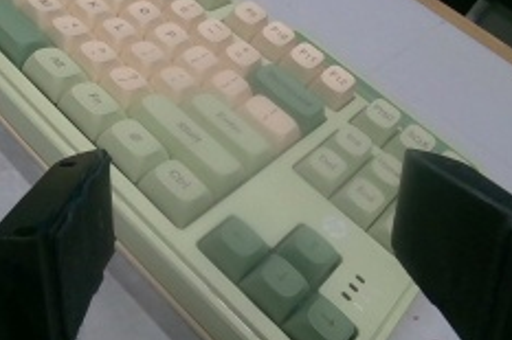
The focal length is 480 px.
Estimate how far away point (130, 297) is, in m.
0.165
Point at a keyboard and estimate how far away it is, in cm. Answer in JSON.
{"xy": [99, 34], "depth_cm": 21.2}
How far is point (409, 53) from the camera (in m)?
0.354
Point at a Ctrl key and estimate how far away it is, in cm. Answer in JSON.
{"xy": [174, 187], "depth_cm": 16.6}
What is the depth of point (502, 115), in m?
0.336
